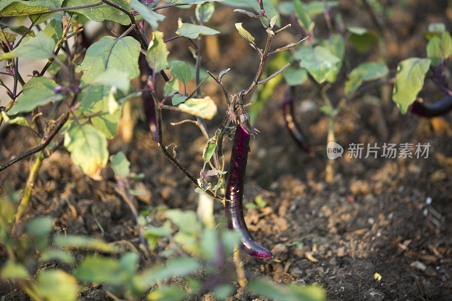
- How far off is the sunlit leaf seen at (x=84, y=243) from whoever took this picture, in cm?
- It's about 74.5cm away.
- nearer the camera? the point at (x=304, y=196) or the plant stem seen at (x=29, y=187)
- The plant stem seen at (x=29, y=187) is closer to the camera.
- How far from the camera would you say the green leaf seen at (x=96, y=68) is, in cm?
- It's 83.8cm away.
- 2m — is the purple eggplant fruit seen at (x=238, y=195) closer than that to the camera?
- yes
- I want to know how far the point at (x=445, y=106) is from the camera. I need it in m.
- It's roughly 1.236m from the lens.
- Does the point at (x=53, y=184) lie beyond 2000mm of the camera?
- no
